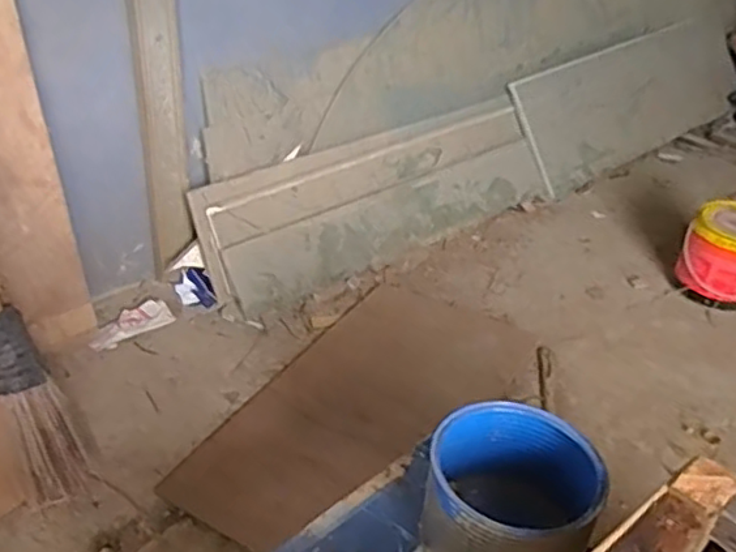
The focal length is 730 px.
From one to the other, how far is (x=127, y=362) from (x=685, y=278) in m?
1.075

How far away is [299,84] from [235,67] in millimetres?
151

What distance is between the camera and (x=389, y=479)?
0.806 meters

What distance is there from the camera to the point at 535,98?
6.033 feet

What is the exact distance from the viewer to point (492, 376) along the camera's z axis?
1255mm

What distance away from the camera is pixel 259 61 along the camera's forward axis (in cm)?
134.8

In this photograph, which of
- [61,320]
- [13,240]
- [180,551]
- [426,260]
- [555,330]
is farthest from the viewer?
[426,260]

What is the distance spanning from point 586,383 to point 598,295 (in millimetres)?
278

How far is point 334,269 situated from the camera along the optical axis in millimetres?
1451

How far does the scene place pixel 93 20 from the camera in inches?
43.19

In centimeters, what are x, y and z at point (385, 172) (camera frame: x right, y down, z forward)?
(3.3, -21.8, 156.3)

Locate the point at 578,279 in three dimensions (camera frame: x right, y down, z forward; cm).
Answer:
(42.6, 0.8, 157.3)

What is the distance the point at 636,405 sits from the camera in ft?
4.187

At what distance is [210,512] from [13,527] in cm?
26.7

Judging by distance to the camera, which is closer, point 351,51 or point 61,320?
point 61,320

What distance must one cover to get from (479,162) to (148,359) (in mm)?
892

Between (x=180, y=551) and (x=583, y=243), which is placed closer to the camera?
(x=180, y=551)

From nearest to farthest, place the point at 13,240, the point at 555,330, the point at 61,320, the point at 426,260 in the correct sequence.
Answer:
1. the point at 13,240
2. the point at 61,320
3. the point at 555,330
4. the point at 426,260

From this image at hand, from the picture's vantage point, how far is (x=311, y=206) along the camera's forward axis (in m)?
1.455

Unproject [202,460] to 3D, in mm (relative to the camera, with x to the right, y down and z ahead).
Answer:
(-253, 280, 1094)

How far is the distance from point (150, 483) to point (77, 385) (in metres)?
0.249

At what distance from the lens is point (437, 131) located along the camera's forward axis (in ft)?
5.424

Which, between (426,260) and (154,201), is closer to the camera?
(154,201)
